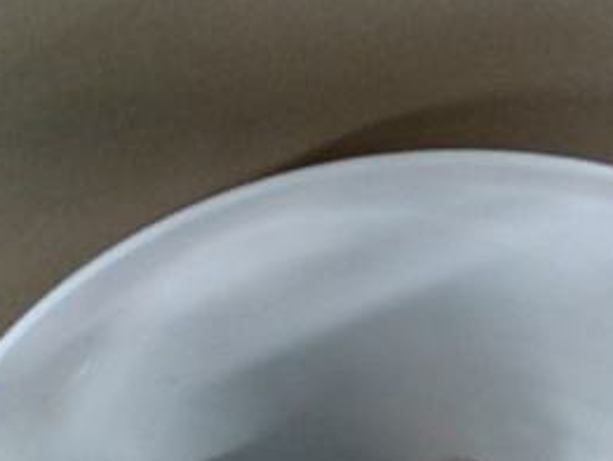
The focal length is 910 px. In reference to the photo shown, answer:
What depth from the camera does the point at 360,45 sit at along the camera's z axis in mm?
142

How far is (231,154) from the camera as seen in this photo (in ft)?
0.489

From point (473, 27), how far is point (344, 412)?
0.067m

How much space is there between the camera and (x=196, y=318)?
0.490 ft

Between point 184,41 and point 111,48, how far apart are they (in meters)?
0.011

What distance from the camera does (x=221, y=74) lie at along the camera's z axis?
14.5cm

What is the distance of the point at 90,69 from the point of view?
147mm

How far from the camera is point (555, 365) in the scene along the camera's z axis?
0.483ft

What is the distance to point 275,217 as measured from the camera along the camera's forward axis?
0.142 meters

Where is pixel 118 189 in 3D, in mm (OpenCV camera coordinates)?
(-30, -7, 152)

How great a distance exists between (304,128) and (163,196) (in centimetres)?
2.6

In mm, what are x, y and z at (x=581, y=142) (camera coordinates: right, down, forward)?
(44, -14, 143)

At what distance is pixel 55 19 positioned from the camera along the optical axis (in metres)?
0.145

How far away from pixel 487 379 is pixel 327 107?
0.052m

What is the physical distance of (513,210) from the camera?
0.138 metres

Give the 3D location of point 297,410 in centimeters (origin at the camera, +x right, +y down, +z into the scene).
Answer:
(-0.1, 3.0, 15.4)

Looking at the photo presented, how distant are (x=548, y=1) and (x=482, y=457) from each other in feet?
0.249
